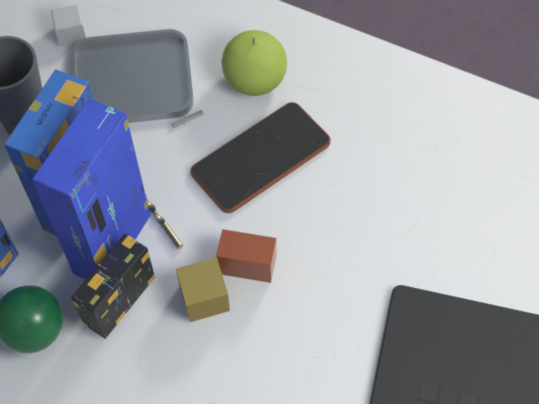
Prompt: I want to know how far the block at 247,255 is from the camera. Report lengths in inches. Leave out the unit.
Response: 38.0

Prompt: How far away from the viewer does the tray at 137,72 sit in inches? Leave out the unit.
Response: 44.4

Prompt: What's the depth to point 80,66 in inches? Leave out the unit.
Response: 44.6

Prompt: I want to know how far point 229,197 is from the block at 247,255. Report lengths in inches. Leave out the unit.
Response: 3.8

